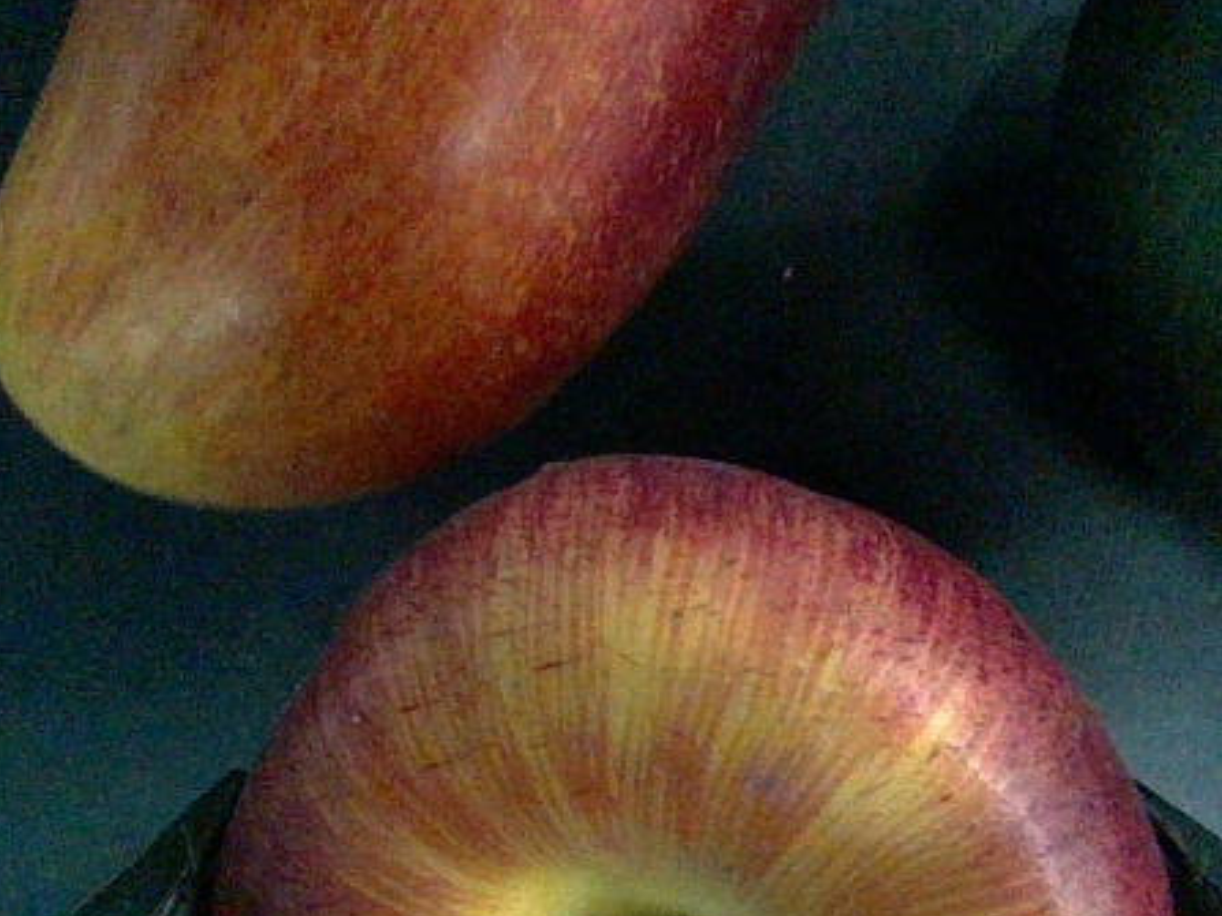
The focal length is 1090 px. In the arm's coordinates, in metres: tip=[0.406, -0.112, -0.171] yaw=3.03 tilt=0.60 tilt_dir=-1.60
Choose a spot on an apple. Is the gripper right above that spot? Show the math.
Apple: at (687, 807)
Spot straight below the gripper: (676, 818)
Error right in the image ≈ 0.000 m
Error up in the image ≈ 0.006 m
Image right, in the arm's axes = (cos(yaw), sin(yaw)) = (cos(3.03), sin(3.03)) = (-0.994, 0.111)
Image up, in the arm's axes = (-sin(yaw), cos(yaw)) = (-0.111, -0.994)
Move = error right × image right + error up × image up = 0.000 × (-0.994, 0.111) + 0.006 × (-0.111, -0.994) = (-0.001, -0.006) m
New position = tip + move = (0.406, -0.112) + (-0.001, -0.006) = (0.405, -0.118) m
Distance to move = √((-0.001)² + (-0.006)²) = 0.006 m
Lined up (within 0.02 m)? 0.006 < 0.02, so yes
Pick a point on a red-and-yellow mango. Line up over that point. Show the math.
Red-and-yellow mango: at (400, 176)
Spot straight below the gripper: (676, 818)
Error right in the image ≈ -0.022 m
Error up in the image ≈ 0.051 m
Image right, in the arm's axes = (cos(yaw), sin(yaw)) = (cos(3.03), sin(3.03)) = (-0.994, 0.111)
Image up, in the arm's axes = (-sin(yaw), cos(yaw)) = (-0.111, -0.994)
Move = error right × image right + error up × image up = -0.022 × (-0.994, 0.111) + 0.051 × (-0.111, -0.994) = (0.016, -0.053) m
New position = tip + move = (0.406, -0.112) + (0.016, -0.053) = (0.422, -0.165) m
Distance to move = √(0.016² + (-0.053)²) = 0.055 m
Lined up to begin with (within 0.02 m)? 0.055 ≥ 0.02, so no
